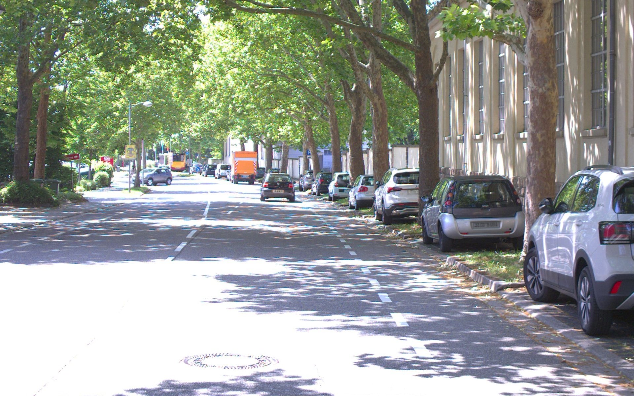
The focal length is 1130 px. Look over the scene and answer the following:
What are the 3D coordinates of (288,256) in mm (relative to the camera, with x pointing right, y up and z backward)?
(-483, -1150, -20943)

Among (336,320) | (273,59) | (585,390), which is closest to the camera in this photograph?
(585,390)

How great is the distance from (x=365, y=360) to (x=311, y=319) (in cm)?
257

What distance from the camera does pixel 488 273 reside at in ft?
53.7

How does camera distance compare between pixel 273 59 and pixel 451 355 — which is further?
pixel 273 59

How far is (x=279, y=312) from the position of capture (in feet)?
41.8

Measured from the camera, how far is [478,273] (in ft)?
54.5

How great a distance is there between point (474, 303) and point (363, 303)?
1.32 m

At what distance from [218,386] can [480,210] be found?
45.6 ft

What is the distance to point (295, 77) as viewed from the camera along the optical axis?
2501 inches

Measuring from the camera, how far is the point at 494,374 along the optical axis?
8.80m

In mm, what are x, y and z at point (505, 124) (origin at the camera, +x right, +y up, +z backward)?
(6071, 2200, -36074)

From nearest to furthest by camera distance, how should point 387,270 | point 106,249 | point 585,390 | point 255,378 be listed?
point 585,390 < point 255,378 < point 387,270 < point 106,249

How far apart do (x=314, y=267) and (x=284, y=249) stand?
13.8 feet

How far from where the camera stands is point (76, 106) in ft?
179

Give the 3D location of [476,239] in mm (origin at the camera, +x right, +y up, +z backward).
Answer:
(3124, -881, -21893)

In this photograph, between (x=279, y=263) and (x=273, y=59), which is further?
(x=273, y=59)

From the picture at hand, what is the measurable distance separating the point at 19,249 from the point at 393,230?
1112cm

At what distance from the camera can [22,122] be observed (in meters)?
53.8

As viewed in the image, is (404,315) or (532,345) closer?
(532,345)

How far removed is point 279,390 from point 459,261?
11.0 m

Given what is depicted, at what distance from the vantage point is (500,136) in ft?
119

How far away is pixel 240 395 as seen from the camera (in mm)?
8036
